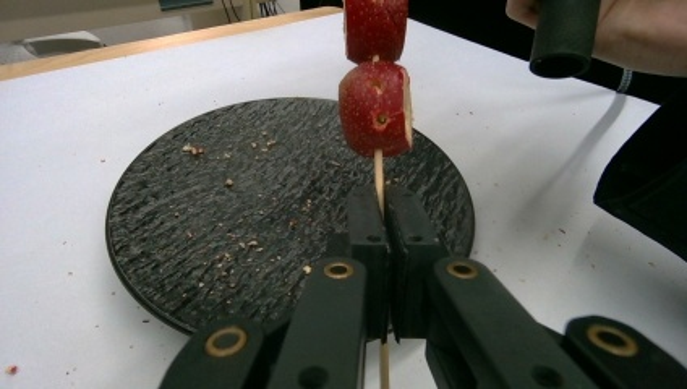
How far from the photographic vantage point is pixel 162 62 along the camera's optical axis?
372 mm

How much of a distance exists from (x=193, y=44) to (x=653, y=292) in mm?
476

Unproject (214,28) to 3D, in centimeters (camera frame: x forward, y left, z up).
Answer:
(49.8, 18.4, 23.7)

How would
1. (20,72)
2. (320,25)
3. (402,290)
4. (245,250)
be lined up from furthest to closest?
1. (320,25)
2. (20,72)
3. (245,250)
4. (402,290)

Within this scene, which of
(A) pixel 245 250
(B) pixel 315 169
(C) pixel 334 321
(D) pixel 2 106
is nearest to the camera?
(C) pixel 334 321

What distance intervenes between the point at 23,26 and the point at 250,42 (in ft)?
3.81

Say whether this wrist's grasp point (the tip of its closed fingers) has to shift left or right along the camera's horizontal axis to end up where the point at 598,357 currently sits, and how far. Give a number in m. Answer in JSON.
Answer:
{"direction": "right", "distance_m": 0.029}

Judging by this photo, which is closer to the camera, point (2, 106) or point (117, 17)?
point (2, 106)

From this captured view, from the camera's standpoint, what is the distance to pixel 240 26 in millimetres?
509

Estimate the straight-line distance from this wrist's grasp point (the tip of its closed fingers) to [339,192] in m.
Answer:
0.12

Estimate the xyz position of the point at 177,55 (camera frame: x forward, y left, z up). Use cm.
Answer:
(38.6, 18.4, 15.4)

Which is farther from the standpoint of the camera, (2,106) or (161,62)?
(161,62)

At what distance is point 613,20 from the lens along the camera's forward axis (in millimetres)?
155

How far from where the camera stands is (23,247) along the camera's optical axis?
0.19 meters

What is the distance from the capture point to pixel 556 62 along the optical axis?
0.512 feet

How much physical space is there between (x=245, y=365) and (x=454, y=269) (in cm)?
4.4

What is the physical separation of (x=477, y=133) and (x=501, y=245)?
0.13m

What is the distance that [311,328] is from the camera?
0.06 metres

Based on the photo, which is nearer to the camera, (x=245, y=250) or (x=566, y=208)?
(x=245, y=250)

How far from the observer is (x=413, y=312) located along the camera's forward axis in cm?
7.9

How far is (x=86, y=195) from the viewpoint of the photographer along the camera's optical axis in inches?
8.76

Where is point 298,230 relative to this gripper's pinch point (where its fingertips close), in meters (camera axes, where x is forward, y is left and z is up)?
(0.089, 0.035, -0.013)

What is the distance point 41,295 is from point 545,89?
1.534ft

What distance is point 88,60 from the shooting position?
0.40 m

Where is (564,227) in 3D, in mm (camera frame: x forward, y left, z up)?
(235, -148, -22)

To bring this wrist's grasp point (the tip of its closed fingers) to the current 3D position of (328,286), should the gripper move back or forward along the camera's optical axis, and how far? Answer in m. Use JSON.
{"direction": "back", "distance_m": 0.047}

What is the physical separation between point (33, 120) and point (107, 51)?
194mm
